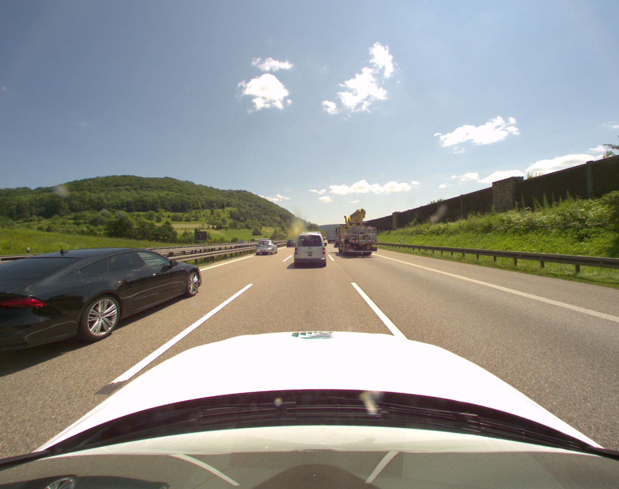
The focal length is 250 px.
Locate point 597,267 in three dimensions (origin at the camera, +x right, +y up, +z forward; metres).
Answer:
(9.51, -0.76, 8.44)

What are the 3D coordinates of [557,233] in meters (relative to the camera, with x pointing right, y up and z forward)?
(13.15, 0.57, 13.45)

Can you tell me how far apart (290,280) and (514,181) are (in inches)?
836

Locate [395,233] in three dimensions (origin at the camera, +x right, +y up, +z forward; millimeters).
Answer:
(14568, 1909, 43008)

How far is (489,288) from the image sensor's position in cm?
718

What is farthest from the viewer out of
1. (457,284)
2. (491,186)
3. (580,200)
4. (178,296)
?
(491,186)

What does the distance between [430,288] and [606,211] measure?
10118 mm

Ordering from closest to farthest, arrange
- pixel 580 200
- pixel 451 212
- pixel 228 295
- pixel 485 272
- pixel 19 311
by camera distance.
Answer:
pixel 19 311 → pixel 228 295 → pixel 485 272 → pixel 580 200 → pixel 451 212

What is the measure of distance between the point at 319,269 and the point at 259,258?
8.80 m

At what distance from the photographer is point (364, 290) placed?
723 cm

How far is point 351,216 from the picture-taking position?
26314 mm

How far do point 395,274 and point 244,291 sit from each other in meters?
6.06

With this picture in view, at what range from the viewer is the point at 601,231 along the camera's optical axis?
11.6 metres

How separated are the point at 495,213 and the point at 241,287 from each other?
2175 cm

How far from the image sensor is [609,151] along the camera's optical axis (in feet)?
53.8

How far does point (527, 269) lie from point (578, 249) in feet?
12.1

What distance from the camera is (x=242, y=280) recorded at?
9.54 m

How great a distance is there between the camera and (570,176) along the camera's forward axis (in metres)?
16.0

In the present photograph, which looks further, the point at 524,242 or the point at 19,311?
the point at 524,242

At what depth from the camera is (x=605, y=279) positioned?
768 cm

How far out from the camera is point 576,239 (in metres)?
12.2

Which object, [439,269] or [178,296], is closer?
[178,296]

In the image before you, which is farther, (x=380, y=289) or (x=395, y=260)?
(x=395, y=260)
